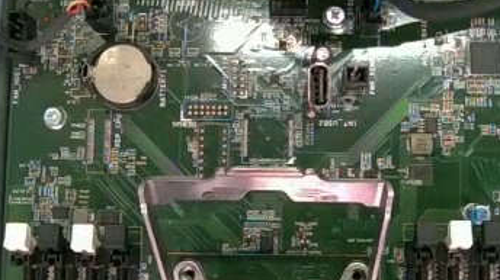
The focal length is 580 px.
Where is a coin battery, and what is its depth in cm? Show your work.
Position in the image: (122, 76)
Edge pixels: (102, 49), (144, 101)
Size in the image = sqrt((144 - 102)^2 + (101 - 49)^2) = 67 px
True size ≈ 2.3 cm
Depth = focal length * true size / size in the image = 580 * 2.3 / 67 = 19.9 cm
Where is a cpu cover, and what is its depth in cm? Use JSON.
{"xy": [263, 189], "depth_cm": 19.2}
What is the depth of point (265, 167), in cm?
19.3
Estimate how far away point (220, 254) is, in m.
0.191
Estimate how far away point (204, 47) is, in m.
0.197
